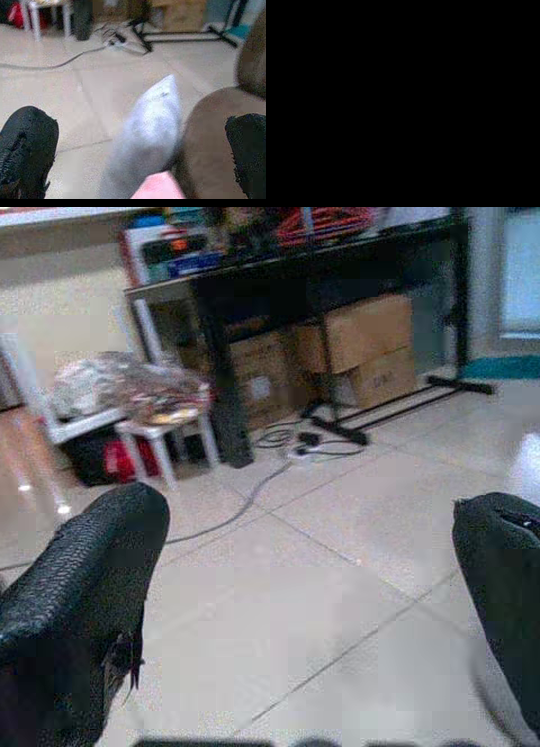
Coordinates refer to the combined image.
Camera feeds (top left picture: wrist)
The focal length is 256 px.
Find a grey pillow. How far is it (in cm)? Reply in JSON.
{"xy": [145, 133], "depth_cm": 48.1}
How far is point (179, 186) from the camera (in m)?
0.467
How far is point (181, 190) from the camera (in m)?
0.457
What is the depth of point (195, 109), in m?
0.598
